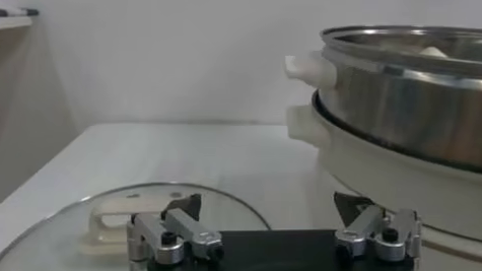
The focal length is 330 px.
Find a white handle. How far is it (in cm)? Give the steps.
Position in the image: (307, 67)
Edges: (285, 69), (336, 69)
Size in the image = 336 - 285 = 51 px
True size ~ 4.6 cm
Distance from the camera = focal length * true size / size in the image = 330 * 4.6 / 51 = 29.8 cm
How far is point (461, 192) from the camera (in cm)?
23.4
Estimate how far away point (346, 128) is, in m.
0.28
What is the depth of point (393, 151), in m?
0.25
